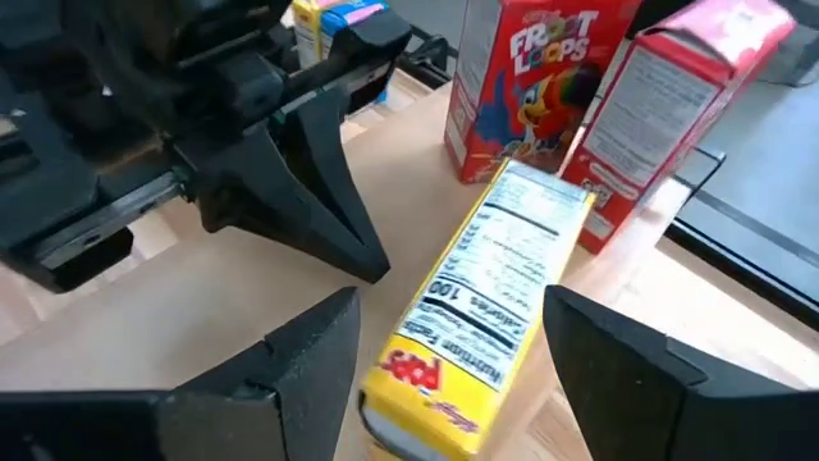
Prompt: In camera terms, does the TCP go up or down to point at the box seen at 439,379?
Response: Down

